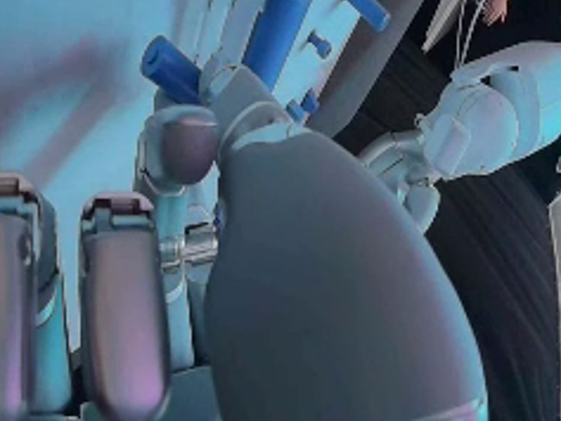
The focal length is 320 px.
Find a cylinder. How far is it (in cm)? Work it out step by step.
Location: (275, 34)
Opposite edges: (255, 20), (295, 36)
Apparent size = sqrt((295 - 255)**2 + (36 - 20)**2) = 43 px
True size ~ 2.3 cm
Distance from the camera = focal length * true size / apparent size = 320 * 2.3 / 43 = 17.1 cm
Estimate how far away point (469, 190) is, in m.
1.553
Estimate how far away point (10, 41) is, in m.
0.087
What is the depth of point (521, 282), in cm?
133.1
